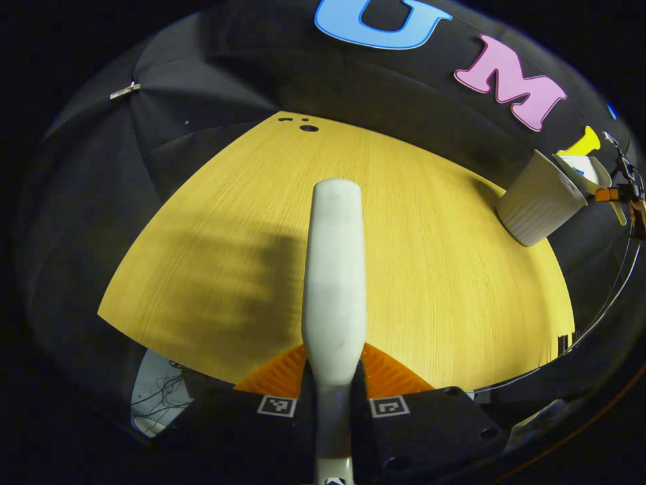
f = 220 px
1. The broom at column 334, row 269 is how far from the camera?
~4.7in.
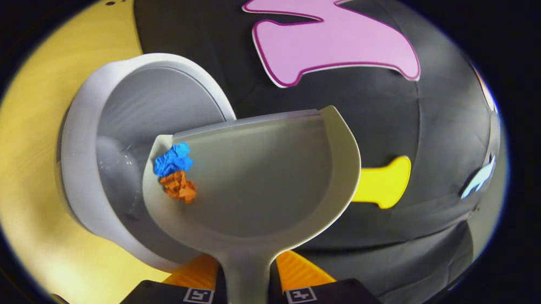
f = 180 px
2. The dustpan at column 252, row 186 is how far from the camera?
~6.6in.
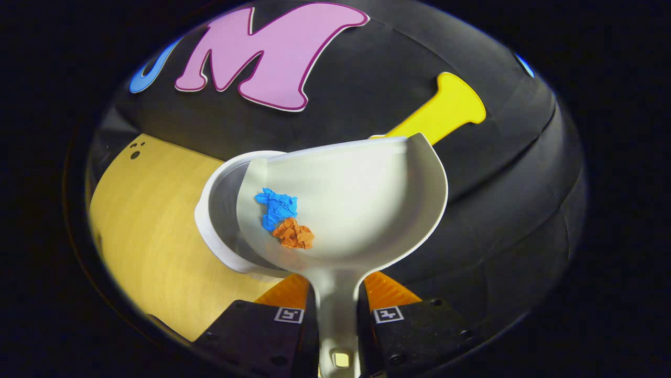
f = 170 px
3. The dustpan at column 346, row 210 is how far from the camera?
~6.4in.
